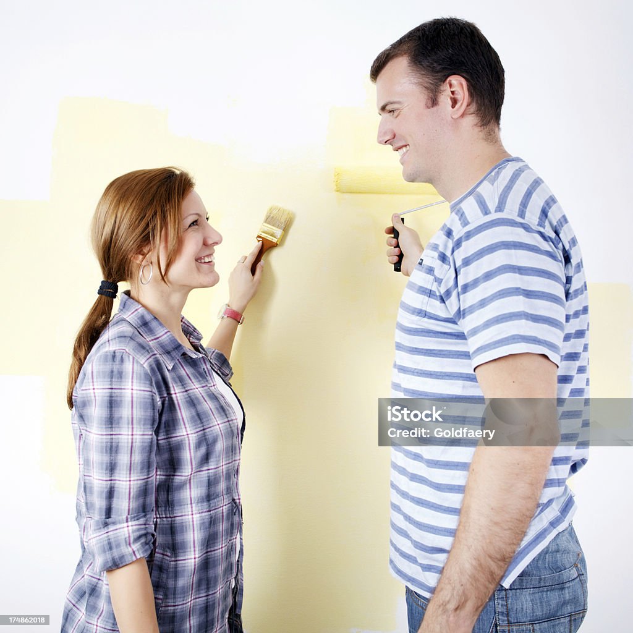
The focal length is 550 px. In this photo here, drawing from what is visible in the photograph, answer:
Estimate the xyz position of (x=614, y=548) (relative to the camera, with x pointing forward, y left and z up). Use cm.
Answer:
(146, -79, -62)

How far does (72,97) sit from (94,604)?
1202 millimetres

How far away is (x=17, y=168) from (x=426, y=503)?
1.30m

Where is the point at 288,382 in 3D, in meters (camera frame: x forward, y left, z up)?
(1.44, 0.07, -0.17)

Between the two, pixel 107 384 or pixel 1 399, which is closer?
pixel 107 384

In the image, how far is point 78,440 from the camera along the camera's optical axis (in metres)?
1.02

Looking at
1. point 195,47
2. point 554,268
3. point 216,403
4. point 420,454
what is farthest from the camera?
point 195,47

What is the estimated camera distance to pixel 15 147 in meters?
1.43

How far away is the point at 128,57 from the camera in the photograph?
1421 mm

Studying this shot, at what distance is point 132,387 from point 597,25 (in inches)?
56.1

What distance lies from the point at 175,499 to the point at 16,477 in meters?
0.66

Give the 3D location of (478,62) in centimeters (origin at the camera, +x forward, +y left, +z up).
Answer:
(101, -30, 47)

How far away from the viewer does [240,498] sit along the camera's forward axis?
1351mm

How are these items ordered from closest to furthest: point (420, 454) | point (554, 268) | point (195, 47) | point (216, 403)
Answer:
point (554, 268)
point (420, 454)
point (216, 403)
point (195, 47)

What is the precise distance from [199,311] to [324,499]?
1.95 ft

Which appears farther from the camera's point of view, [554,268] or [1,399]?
[1,399]

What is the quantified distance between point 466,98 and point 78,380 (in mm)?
875

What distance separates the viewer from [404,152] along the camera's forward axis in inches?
42.8

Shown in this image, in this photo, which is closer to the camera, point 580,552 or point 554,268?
point 554,268

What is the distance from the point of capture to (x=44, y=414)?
1.45 meters

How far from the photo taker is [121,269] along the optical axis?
1141 mm

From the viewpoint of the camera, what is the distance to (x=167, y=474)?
105 centimetres

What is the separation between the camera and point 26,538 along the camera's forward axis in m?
1.47
